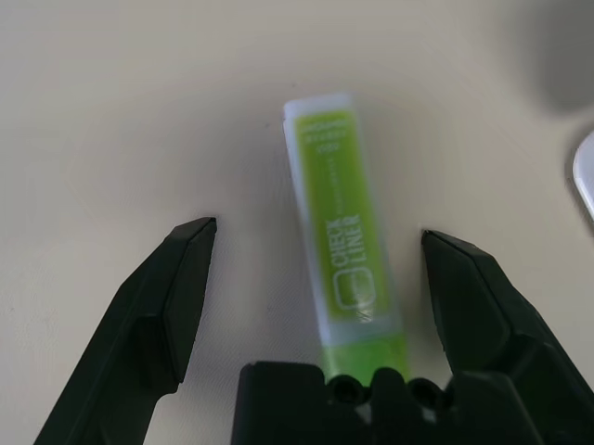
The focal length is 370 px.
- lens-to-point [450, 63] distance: 12.3 centimeters
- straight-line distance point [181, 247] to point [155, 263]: 0.8 centimeters
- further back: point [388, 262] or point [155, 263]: point [388, 262]
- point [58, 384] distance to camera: 11.8 centimeters
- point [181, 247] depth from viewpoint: 9.6 centimeters
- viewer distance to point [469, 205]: 11.9 centimeters
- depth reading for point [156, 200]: 12.3 centimeters
